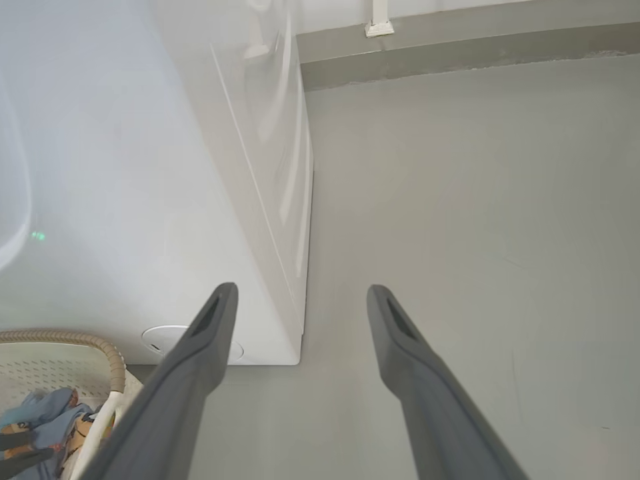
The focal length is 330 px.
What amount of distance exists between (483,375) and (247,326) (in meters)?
0.256

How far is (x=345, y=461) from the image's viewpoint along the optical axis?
12.49 inches

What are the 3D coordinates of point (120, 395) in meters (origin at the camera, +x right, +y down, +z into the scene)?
(-0.162, 0.127, 0.249)

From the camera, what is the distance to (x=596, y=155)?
0.565 metres

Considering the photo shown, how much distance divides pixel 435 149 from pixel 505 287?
30.1cm

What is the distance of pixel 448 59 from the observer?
2.495 feet

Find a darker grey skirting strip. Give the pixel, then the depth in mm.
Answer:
(499,51), 751 mm

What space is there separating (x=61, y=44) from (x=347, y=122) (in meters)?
0.656

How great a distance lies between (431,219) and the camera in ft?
1.690

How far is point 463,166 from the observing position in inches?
23.13

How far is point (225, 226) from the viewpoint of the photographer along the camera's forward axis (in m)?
0.185

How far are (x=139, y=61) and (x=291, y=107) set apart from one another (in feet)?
0.961

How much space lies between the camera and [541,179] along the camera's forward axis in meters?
0.544

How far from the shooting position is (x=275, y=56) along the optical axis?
30.8 cm

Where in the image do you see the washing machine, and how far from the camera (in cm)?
(131, 166), 15.4 cm

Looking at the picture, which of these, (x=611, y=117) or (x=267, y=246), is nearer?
(x=267, y=246)

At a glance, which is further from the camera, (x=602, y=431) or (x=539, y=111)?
(x=539, y=111)

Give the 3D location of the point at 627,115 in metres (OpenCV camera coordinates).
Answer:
(0.568, -0.232, 0.626)

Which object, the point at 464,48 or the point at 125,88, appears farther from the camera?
the point at 464,48
